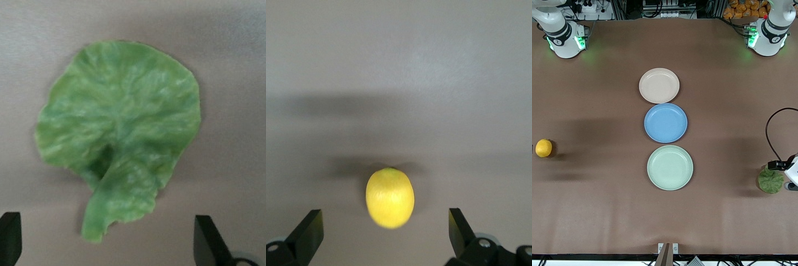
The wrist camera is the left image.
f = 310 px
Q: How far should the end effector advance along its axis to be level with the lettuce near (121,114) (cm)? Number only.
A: 6.3
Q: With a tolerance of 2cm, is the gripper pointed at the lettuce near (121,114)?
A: no
